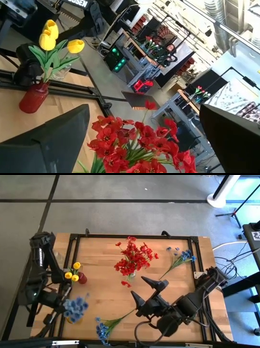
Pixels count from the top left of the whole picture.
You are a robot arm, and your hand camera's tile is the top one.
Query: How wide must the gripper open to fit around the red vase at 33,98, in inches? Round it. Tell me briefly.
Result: Somewhere near 2 inches.
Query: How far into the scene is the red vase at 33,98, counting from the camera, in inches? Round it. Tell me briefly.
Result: Depth: 19 inches.
